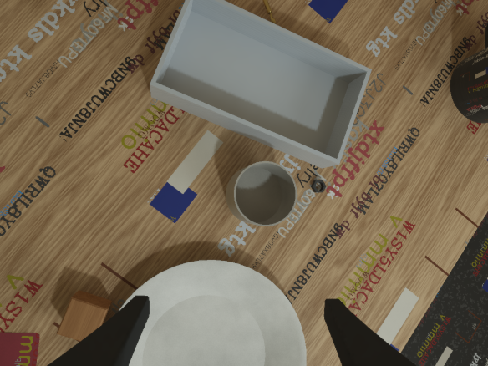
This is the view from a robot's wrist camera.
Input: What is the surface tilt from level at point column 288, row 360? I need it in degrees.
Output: 27°
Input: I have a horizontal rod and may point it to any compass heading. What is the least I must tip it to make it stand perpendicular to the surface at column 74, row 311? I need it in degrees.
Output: 90°
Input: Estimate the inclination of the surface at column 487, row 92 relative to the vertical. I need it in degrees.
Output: 1°
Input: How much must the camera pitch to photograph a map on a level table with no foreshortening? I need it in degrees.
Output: 12°
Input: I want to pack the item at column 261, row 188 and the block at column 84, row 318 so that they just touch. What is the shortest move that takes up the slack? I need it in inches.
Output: 5.5 inches
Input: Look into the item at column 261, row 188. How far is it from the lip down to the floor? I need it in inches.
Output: 1.7 inches
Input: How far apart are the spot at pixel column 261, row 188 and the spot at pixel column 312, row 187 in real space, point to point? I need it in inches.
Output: 2.2 inches
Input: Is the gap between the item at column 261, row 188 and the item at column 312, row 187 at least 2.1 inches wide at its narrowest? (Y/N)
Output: N
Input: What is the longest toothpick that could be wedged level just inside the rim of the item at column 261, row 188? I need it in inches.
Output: 2.2 inches
